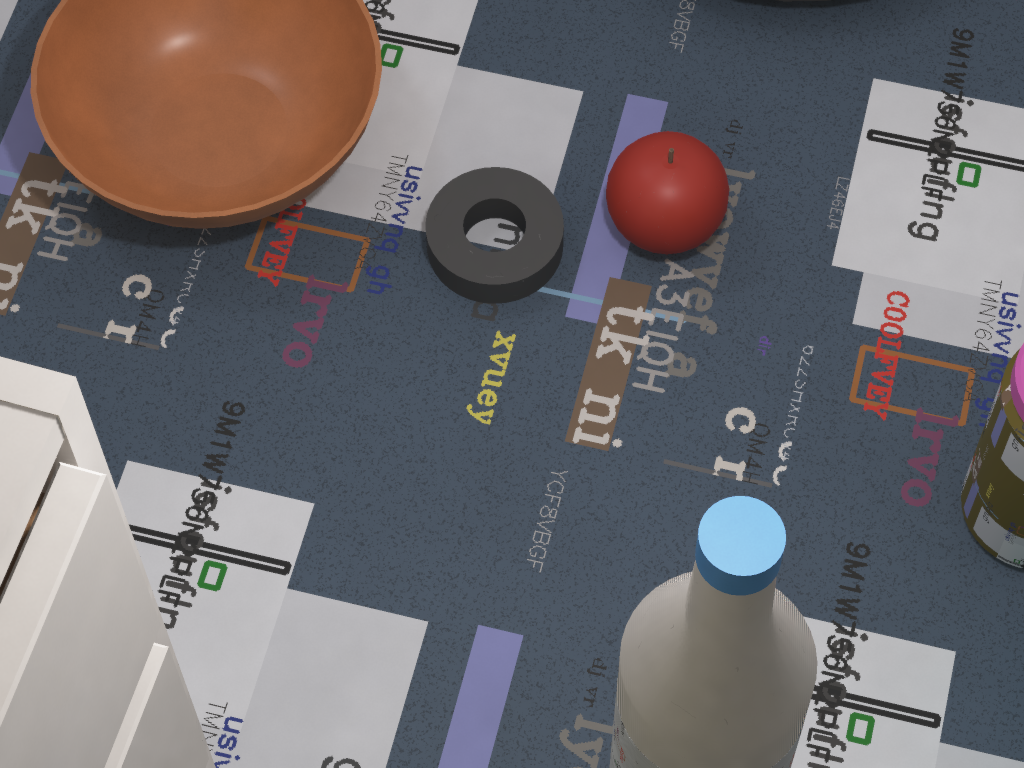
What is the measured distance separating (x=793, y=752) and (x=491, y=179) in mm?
386

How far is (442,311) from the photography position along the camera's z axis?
1.197 metres

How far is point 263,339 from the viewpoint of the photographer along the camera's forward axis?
46.85 inches

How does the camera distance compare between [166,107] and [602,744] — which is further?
[166,107]

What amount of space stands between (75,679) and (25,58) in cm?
75.9

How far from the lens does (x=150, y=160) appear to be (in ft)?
4.054

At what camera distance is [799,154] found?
124.0 cm

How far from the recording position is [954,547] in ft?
3.719

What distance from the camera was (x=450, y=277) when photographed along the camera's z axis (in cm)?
119.2

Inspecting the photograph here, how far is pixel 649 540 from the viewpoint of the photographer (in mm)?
1136

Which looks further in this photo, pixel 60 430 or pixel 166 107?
pixel 166 107

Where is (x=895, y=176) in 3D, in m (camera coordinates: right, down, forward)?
(0.200, -0.108, 1.233)

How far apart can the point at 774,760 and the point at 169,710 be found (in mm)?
325

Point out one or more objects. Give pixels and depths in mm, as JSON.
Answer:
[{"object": "bottle", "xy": [717, 655], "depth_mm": 859}]

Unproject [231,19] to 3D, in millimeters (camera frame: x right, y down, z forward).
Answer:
(-150, -195, 1264)

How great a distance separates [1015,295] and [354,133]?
1.129 feet

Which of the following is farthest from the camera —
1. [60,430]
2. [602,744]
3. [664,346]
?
[664,346]

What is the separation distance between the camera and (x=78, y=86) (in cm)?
123.1
